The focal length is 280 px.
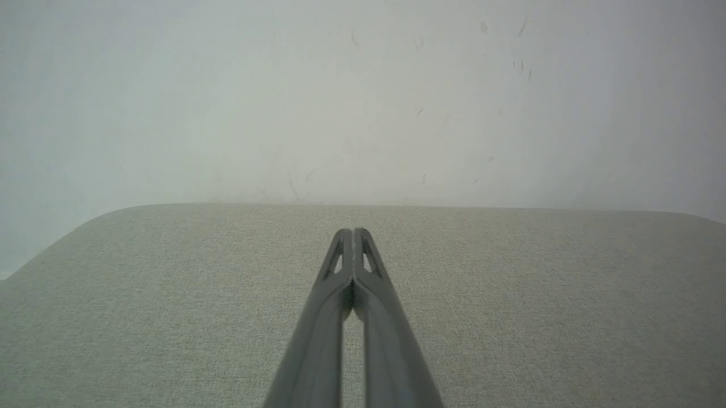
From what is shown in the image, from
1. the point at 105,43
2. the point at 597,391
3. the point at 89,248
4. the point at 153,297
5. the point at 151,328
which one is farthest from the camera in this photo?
the point at 105,43

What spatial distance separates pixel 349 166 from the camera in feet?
1.781

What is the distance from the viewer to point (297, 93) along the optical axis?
1.544 ft

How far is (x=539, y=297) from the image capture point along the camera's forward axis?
0.848 ft

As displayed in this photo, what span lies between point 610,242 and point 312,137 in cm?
48.1

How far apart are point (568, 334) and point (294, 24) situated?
51.7 cm

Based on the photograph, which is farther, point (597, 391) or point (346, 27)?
point (346, 27)

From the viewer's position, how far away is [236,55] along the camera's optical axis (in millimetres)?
437

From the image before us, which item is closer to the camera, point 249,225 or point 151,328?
point 151,328

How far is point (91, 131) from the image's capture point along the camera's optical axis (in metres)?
0.489

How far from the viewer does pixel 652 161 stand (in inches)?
21.54

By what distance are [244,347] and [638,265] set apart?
42.3 cm

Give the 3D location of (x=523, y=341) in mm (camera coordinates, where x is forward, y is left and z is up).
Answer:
(217, -127, -100)

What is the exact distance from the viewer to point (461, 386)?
0.616 feet

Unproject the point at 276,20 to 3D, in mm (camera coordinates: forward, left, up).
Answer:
(414, 132, 299)

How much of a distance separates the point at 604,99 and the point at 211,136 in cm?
71.8

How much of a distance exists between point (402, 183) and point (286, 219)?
0.267 metres

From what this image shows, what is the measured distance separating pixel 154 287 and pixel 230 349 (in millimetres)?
118

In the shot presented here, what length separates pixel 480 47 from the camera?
43.8 centimetres

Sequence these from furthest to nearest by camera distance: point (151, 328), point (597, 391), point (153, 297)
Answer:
1. point (153, 297)
2. point (151, 328)
3. point (597, 391)

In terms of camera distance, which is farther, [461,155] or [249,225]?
[461,155]

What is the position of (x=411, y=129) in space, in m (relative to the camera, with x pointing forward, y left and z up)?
(0.507, -0.089, 0.160)

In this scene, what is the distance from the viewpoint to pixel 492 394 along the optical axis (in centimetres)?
18.4
